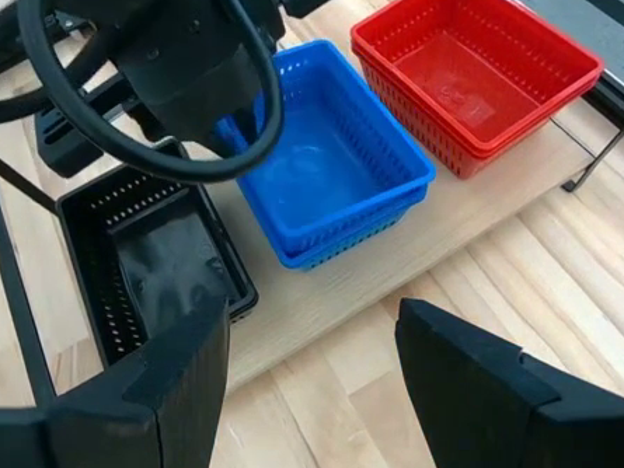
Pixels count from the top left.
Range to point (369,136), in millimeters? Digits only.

368

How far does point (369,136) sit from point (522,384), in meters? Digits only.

0.317

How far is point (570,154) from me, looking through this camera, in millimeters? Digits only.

395

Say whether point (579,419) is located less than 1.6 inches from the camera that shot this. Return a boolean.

False

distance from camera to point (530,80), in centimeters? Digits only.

39.8

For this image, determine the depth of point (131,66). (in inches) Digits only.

7.7

